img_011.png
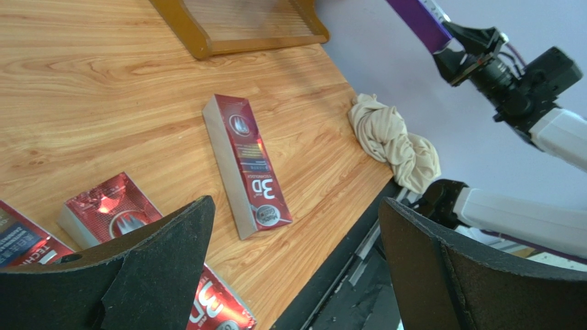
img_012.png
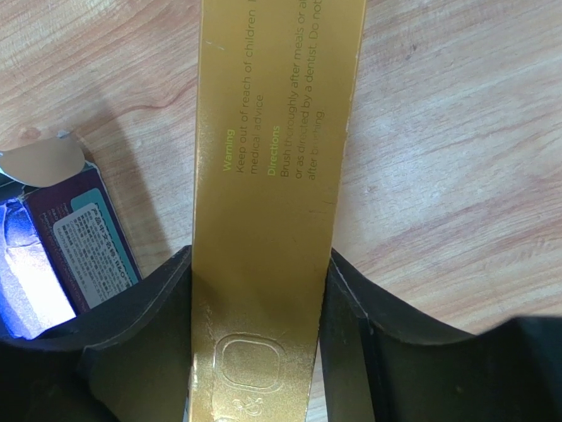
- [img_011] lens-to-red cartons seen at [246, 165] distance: 0.375 metres
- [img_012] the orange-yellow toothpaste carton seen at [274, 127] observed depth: 0.104 metres
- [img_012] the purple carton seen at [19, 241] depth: 0.120 metres
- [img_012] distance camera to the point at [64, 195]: 0.134 metres
